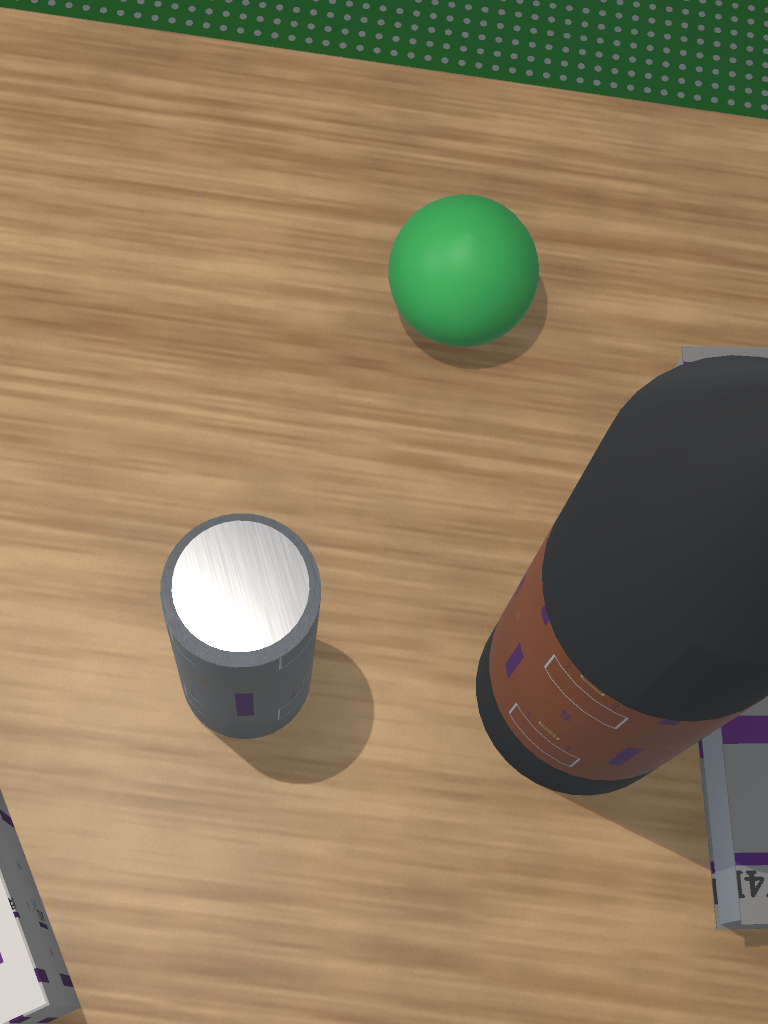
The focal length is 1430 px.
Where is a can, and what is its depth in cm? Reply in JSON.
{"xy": [242, 622], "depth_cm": 46.6}
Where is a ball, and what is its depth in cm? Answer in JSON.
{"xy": [463, 270], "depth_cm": 59.7}
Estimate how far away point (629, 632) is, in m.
0.393
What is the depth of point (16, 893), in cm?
49.7
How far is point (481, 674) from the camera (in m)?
0.587
